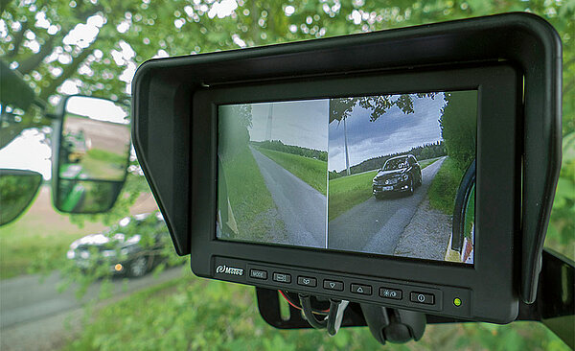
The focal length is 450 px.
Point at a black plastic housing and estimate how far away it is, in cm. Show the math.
Position in the image: (351, 59)
Edge pixels: (132, 128), (558, 149)
Size in pixels = √((558 − 132)² + (149 − 128)²) = 427 px
Physical size ≈ 23.3 cm
Depth = focal length × physical size ÷ size in pixels = 450 × 23.3 ÷ 427 = 24.6 cm
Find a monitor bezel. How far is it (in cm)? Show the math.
Position in the image: (489, 177)
Edge pixels: (190, 163), (520, 192)
Size in pixels = √((520 − 190)² + (192 − 163)²) = 331 px
Physical size ≈ 18.0 cm
Depth = focal length × physical size ÷ size in pixels = 450 × 18.0 ÷ 331 = 24.5 cm
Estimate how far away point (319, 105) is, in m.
0.268
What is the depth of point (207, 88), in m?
0.301
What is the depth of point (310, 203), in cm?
27.4
